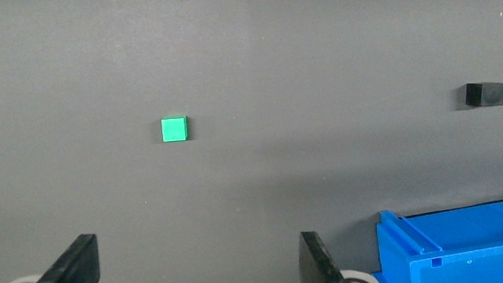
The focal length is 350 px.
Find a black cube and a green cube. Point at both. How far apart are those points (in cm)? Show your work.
Black cube: pixel (483, 94), depth ≈ 54.8 cm
Green cube: pixel (174, 129), depth ≈ 54.1 cm
Gap in the image plane ≈ 50.0 cm
Depth gap = 54.8 - 54.1 = 0.7 cm
Total distance = √(gap in the image plane² + depth gap²) = √(50.0² + 0.7²) = 50.0 cm
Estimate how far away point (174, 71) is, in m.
0.56
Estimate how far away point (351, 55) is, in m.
0.55
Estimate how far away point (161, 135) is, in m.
0.58
